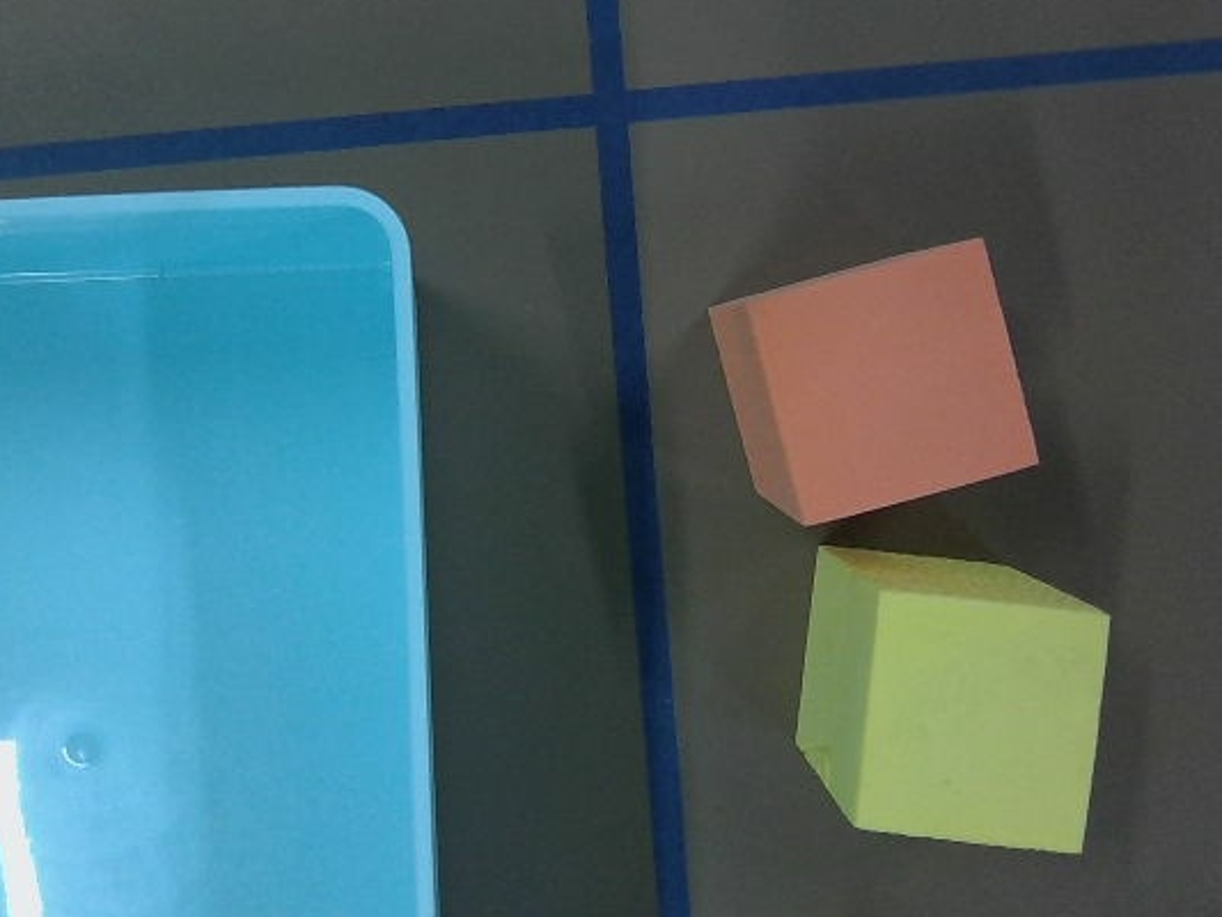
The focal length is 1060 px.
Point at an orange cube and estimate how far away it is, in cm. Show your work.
Position in the image: (872, 374)
Edge pixels: (739, 421), (1010, 350)
Span in pixels = √((1010 - 739)² + (421 - 350)²) = 280 px
Physical span ≈ 7.4 cm
Distance from the camera = focal length · physical span / span in pixels = 1060 · 7.4 / 280 = 28.0 cm
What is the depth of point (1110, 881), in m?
0.335
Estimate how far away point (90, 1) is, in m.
0.333
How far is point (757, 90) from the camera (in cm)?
32.6
